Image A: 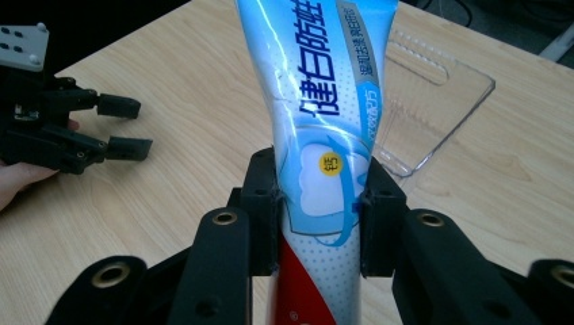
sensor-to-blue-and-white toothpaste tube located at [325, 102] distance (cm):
8.2
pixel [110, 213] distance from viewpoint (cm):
27.4
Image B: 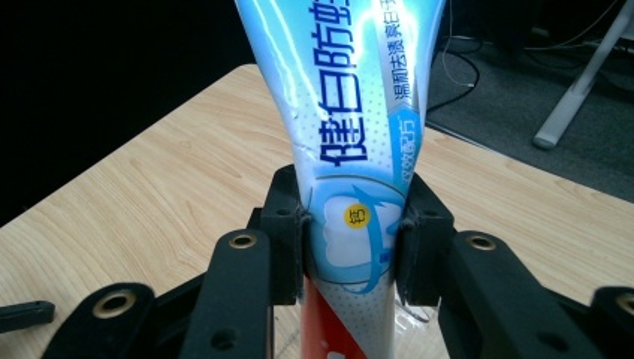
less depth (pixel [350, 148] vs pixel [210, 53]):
pixel [350, 148]
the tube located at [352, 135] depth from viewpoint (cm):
7.9
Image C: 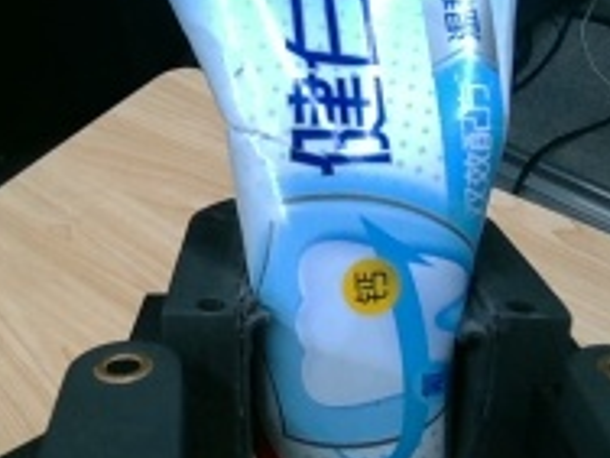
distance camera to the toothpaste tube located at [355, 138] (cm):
8.0
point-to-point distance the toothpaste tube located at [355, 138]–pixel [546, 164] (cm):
137.9
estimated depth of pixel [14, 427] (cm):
35.0
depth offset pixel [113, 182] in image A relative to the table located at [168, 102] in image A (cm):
-5.5
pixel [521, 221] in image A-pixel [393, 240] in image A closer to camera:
pixel [393, 240] in image A
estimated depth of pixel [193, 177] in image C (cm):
46.8
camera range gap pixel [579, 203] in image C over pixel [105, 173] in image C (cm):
80.9
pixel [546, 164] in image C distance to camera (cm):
137.5
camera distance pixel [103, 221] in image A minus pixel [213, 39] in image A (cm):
-13.6
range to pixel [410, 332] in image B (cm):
24.0
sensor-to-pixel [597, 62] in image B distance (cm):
118.5
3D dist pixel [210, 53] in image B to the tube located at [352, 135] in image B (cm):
83.1
